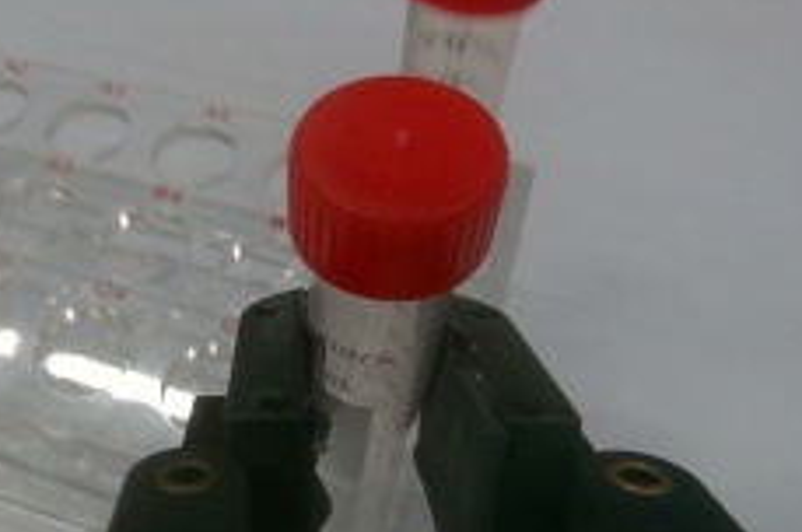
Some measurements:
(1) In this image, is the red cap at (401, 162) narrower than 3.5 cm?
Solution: Yes
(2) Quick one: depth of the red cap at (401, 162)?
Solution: 5.6 cm
